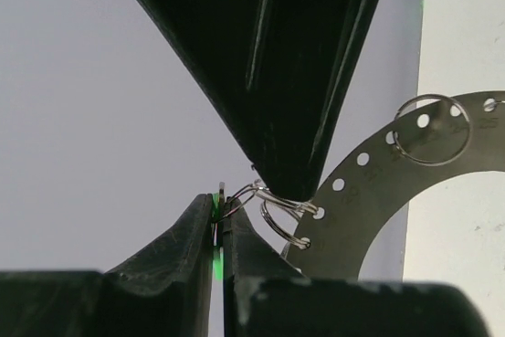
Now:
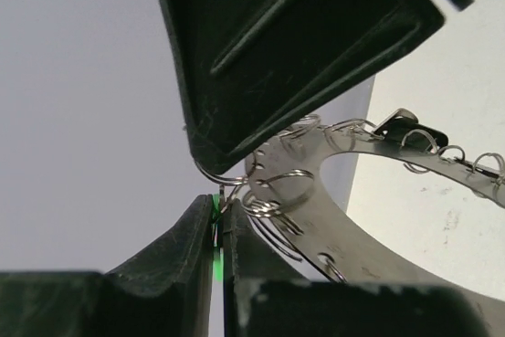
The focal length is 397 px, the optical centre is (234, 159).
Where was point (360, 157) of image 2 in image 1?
[411, 201]
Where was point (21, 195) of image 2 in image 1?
[86, 255]
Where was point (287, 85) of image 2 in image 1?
moved
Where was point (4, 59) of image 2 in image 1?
[72, 135]
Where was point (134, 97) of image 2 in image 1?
[184, 158]
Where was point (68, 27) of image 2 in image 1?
[125, 103]
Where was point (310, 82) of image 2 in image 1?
moved
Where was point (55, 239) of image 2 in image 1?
hidden
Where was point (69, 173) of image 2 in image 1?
[128, 232]
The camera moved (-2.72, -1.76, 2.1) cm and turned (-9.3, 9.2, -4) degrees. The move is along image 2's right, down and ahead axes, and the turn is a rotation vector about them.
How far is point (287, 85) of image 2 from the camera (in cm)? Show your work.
Match in image 1: it moved, so can't triangulate
Depth: about 10.0 cm
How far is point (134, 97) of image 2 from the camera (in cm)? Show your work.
Match in image 1: (184, 158)
Lens distortion: small
With the camera's turn undone = (184, 158) rotated by (9.3, -9.2, 4) degrees = (119, 86)
Parallax in x = 119 - 134 = -15 px
Pixels from centre = 119 - 234 = -115 px
Depth = (focal length * move right - pixels from centre * move ahead) / parallax = (397 * (-2.72) - (-115) * 2.1) / (-15) = (-1079.84 - (-241.5)) / (-15) = -838.34 / (-15) = 55.9 cm
